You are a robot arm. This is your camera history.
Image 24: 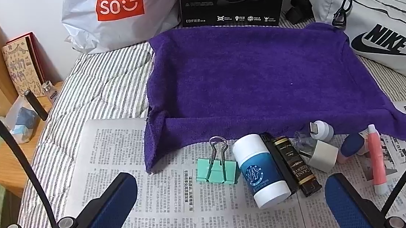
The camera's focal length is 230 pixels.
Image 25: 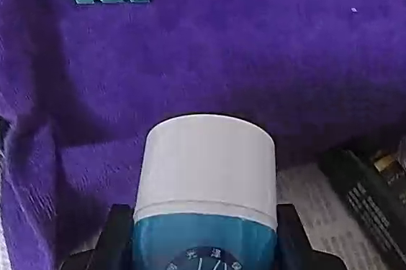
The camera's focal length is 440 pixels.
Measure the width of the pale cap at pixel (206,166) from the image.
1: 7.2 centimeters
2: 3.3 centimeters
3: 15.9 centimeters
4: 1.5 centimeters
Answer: 2
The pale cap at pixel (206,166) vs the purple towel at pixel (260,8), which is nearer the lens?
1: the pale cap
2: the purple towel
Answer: 1
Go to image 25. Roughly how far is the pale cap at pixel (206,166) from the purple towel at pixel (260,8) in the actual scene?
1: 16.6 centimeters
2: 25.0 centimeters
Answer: 1
